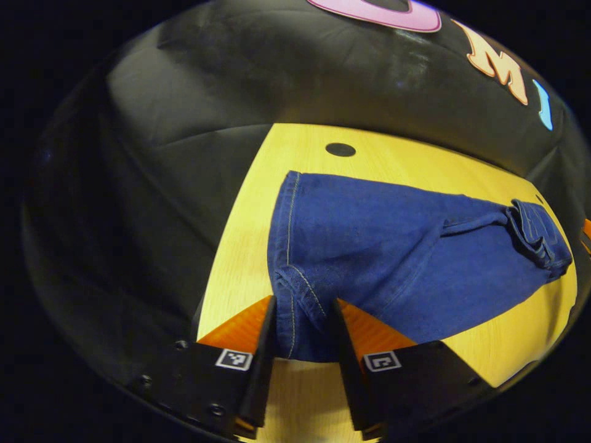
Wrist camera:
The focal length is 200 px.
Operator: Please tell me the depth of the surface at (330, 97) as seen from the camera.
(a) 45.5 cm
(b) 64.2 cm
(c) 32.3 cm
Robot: (c)
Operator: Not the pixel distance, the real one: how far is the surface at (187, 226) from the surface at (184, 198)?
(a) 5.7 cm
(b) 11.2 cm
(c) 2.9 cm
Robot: (b)
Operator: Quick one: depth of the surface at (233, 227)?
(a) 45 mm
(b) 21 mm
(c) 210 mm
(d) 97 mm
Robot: (c)
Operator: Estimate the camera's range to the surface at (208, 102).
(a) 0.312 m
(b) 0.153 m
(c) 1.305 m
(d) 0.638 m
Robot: (a)
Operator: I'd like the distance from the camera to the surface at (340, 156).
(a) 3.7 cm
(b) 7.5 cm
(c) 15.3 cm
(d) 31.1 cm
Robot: (d)
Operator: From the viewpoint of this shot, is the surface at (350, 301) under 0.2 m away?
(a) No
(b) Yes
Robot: (b)
